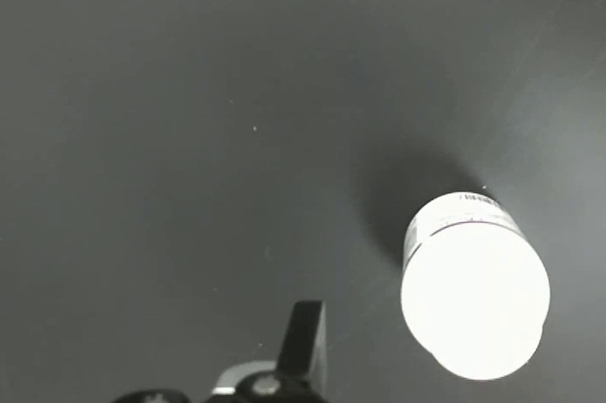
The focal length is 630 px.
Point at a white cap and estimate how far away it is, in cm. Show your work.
Location: (474, 293)
Opposite edges: (459, 375), (489, 221)
Size in the image = sqrt((489 - 459)^2 + (375 - 221)^2) = 157 px
Real size: about 5.3 cm
Depth = focal length * real size / size in the image = 630 * 5.3 / 157 = 21.3 cm
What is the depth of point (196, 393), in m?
0.343
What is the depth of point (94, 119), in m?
0.302
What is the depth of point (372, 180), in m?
0.304
